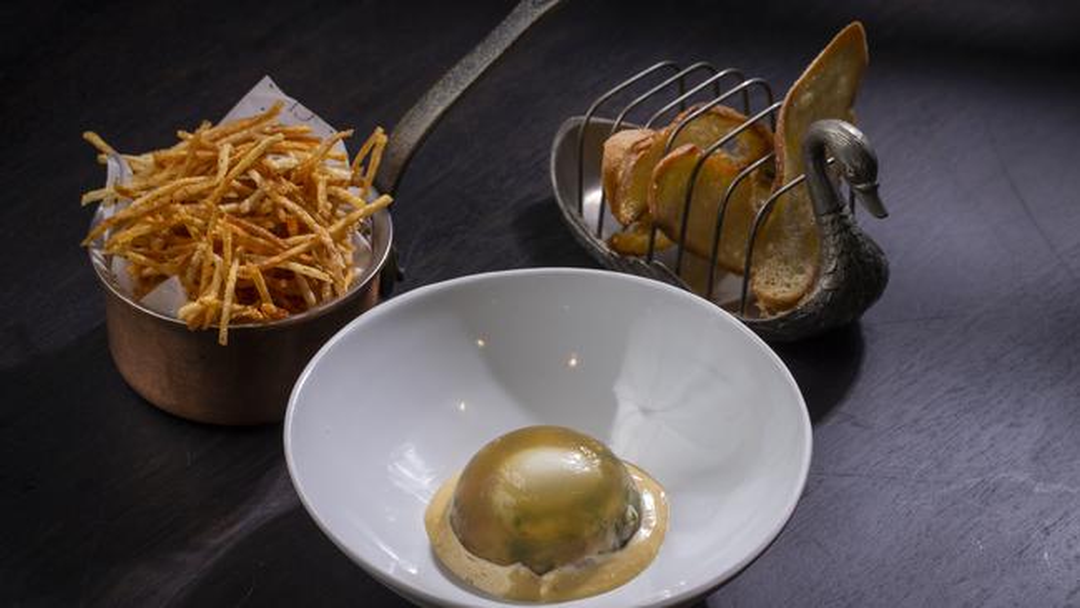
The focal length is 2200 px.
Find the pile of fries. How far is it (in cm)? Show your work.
Location: (240, 216)
Edge pixels: (87, 236), (389, 203)
Apparent size = √((389 − 87)² + (236 − 203)²) = 304 px
Real size ≈ 13.3 cm
Depth = focal length × real size / apparent size = 2200 × 13.3 / 304 = 96.2 cm
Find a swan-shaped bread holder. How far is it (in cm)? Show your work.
Location: (673, 264)
Edge pixels: (560, 132), (886, 264)
Apparent size = √((886 − 560)² + (264 − 132)²) = 352 px
Real size ≈ 16.3 cm
Depth = focal length × real size / apparent size = 2200 × 16.3 / 352 = 101.9 cm
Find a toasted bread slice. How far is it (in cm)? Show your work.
Location: (795, 208)
Edge pixels: (768, 311), (848, 25)
Apparent size = √((848 − 768)² + (311 − 25)²) = 297 px
Real size ≈ 14.1 cm
Depth = focal length × real size / apparent size = 2200 × 14.1 / 297 = 104.4 cm
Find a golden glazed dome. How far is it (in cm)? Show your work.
Location: (544, 500)
Edge pixels: (452, 505), (638, 495)
Apparent size = √((638 − 452)² + (505 − 495)²) = 186 px
Real size ≈ 7.4 cm
Depth = focal length × real size / apparent size = 2200 × 7.4 / 186 = 87.5 cm
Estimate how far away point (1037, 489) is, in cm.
99.0
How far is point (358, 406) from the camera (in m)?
0.923
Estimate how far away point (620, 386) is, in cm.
96.1
